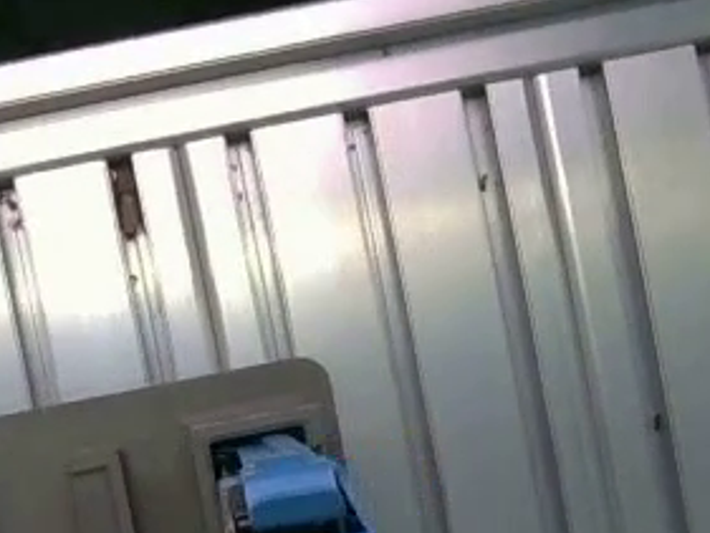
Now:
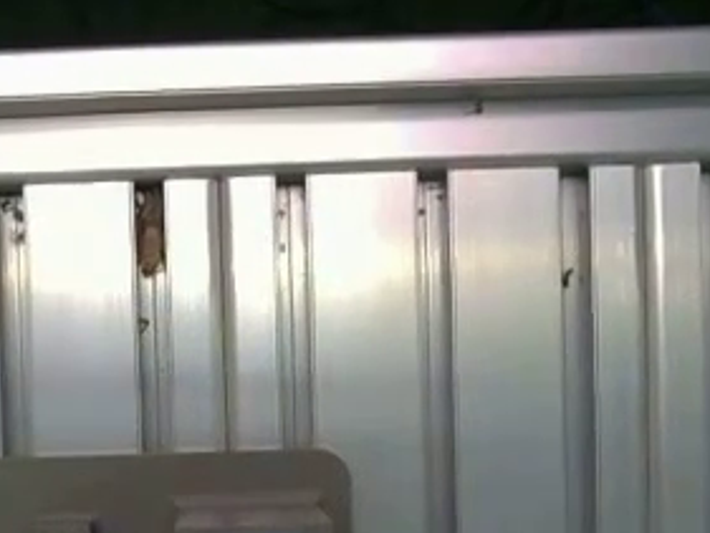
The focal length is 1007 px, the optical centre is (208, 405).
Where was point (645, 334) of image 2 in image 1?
[556, 220]
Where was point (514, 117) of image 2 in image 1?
[416, 54]
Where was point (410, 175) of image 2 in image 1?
[337, 117]
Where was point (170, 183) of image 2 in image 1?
[136, 156]
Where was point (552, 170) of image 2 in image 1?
[454, 93]
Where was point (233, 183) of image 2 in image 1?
[189, 147]
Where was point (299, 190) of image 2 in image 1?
[246, 145]
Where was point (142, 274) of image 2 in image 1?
[126, 237]
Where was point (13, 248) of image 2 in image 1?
[14, 233]
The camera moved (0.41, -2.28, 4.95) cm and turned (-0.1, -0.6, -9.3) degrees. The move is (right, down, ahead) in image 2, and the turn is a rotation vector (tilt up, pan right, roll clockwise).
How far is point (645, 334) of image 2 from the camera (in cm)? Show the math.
Match in image 1: (556, 220)
Lens distortion: small
Without the rotation = (556, 220) rotated by (0.1, 0.6, 9.3) degrees = (594, 277)
Disparity in y = 277 − 334 = -57 px
Pixels from centre = 277 − 405 = -128 px
Depth = (focal length × move down − pixels from centre × move ahead) / disparity = (1007 × (-2.28) − (-128) × 4.95) / (-57) = (-2295.96 − (-633.6)) / (-57) = -1662.36 / (-57) = 29.2 cm
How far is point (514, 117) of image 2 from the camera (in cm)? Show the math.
Match in image 1: (416, 54)
Lens distortion: small
Without the rotation = (416, 54) rotated by (0.1, 0.6, 9.3) degrees = (481, 90)
Disparity in x = 481 − 514 = -33 px
Pixels from centre = 481 − 208 = 273 px
Depth = (focal length × move right − pixels from centre × move ahead) / disparity = (1007 × 0.41 − 273 × 4.95) / (-33) = (412.87 − 1351.35) / (-33) = -938.48 / (-33) = 28.4 cm
